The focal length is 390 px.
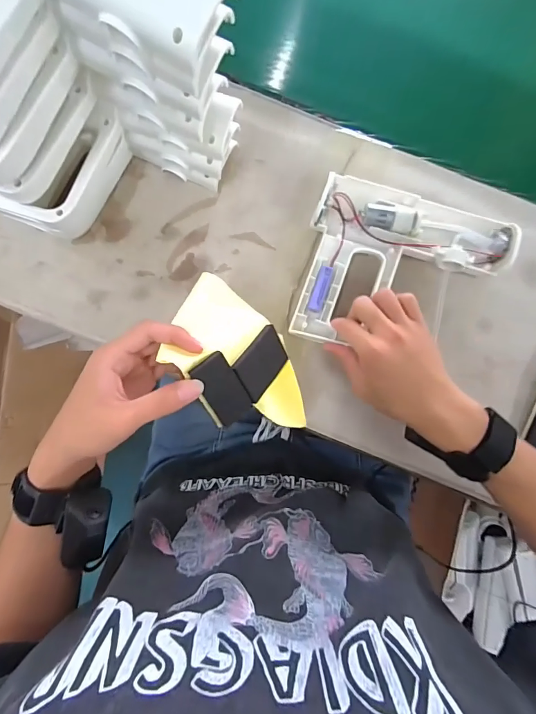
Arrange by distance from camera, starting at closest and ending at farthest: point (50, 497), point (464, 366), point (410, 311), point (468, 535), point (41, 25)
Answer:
point (41, 25)
point (50, 497)
point (410, 311)
point (464, 366)
point (468, 535)

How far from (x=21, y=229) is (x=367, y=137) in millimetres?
418

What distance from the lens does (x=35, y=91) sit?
0.855ft

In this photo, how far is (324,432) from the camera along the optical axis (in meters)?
0.445

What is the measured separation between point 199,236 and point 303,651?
384 millimetres

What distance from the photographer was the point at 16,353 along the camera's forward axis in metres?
0.719

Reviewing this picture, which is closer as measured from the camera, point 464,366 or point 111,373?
point 111,373

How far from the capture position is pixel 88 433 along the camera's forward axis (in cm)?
28.8

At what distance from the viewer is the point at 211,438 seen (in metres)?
0.587

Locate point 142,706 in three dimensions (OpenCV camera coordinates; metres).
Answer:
(-0.064, 0.175, 0.208)

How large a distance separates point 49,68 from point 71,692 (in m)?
0.392

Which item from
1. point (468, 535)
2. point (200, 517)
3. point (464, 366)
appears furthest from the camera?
point (468, 535)

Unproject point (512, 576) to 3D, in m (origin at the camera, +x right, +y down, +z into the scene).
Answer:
(0.477, 0.423, 0.830)

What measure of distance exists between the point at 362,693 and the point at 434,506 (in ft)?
2.484

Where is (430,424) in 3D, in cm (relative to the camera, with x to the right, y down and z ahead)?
(14.1, 5.6, 35.5)

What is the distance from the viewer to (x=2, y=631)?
32.2 centimetres

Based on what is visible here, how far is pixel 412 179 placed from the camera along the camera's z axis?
1.482ft

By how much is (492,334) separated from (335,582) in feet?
1.039

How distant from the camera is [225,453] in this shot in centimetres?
55.3

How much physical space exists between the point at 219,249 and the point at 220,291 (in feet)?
0.374

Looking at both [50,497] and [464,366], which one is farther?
[464,366]

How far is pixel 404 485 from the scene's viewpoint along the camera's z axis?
58.8cm

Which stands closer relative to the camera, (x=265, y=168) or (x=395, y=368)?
(x=395, y=368)
